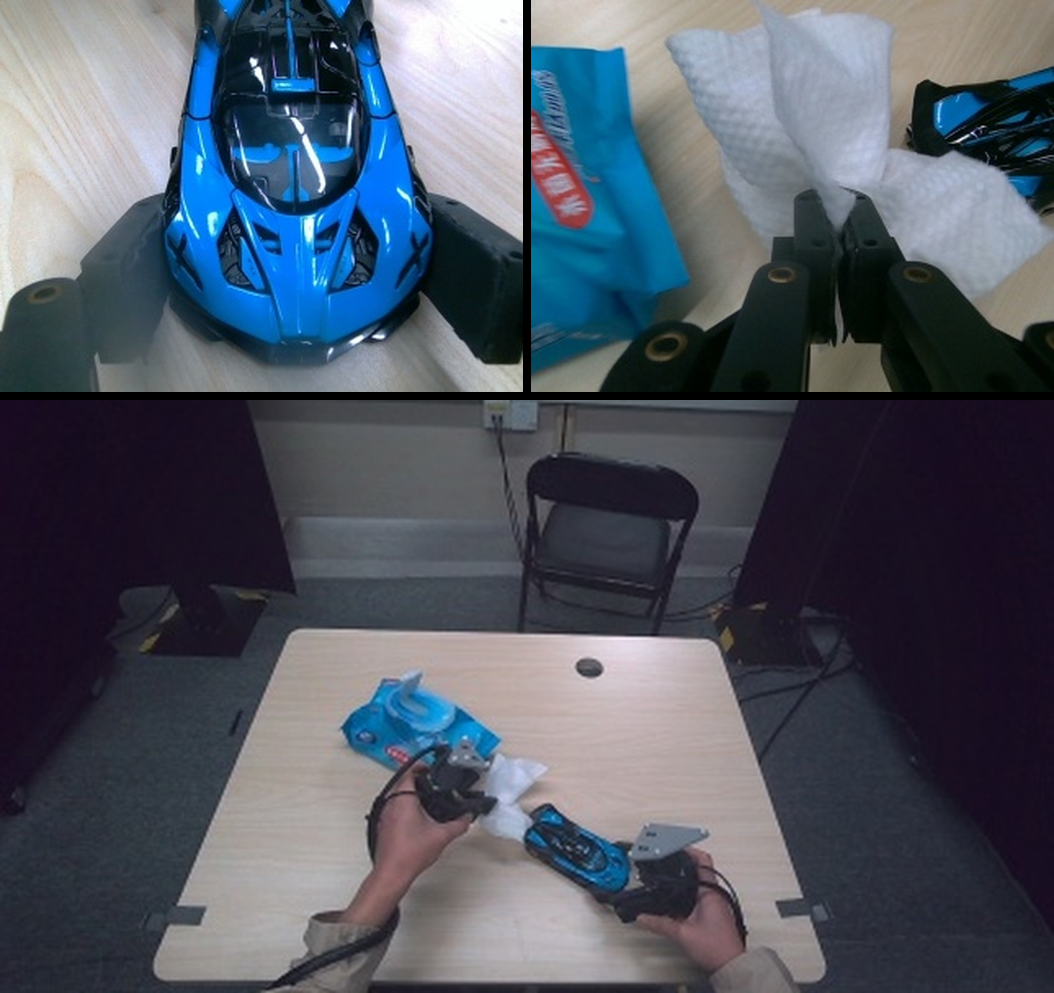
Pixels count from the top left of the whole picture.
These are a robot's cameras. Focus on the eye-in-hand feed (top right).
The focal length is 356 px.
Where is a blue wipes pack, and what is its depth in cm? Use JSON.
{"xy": [539, 203], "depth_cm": 9.9}
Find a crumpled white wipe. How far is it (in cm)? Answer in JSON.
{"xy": [833, 139], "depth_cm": 9.3}
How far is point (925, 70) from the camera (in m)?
0.200
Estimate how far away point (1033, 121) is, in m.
0.150
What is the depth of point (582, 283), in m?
0.100
